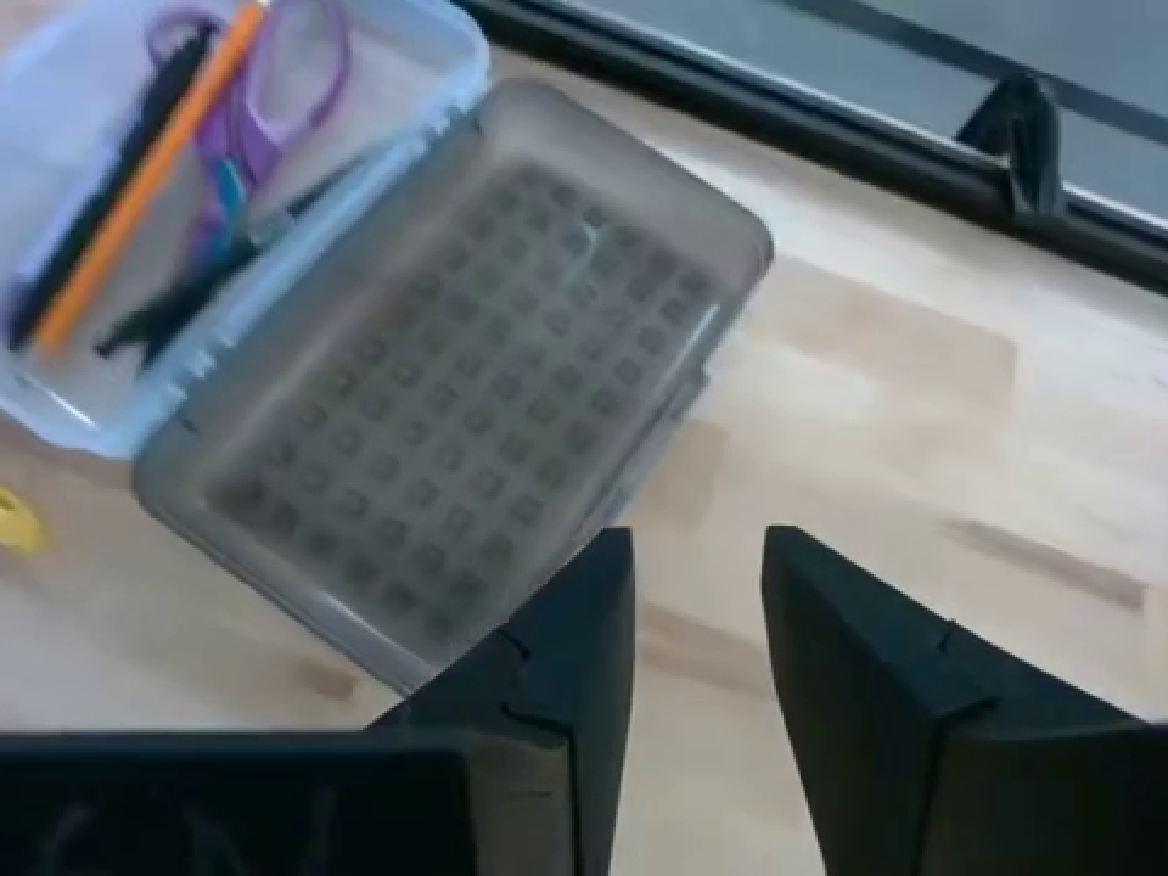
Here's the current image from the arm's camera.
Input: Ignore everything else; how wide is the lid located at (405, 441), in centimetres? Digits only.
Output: 13.9
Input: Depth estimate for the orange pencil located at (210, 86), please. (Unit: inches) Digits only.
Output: 12.2
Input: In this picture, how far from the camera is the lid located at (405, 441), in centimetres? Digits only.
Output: 29.4
